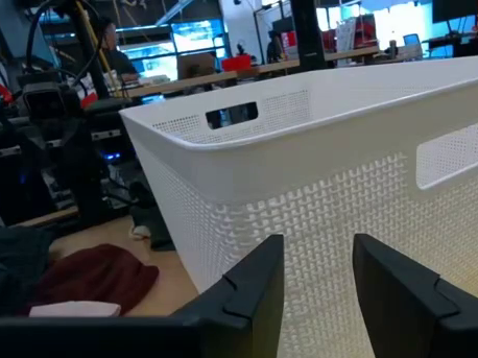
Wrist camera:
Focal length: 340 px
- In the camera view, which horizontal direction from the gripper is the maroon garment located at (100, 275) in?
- left
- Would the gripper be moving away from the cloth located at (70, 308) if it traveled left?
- nope
